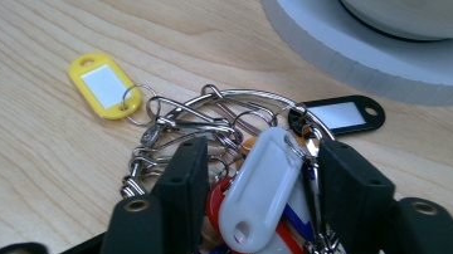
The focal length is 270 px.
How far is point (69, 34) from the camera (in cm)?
14.9
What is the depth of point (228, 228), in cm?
8.8
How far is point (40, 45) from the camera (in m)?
0.14
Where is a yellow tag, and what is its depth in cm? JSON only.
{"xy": [100, 79], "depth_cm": 13.1}
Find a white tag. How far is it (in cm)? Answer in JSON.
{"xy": [259, 191], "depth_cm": 9.2}
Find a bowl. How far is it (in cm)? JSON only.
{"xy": [425, 20], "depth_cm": 11.1}
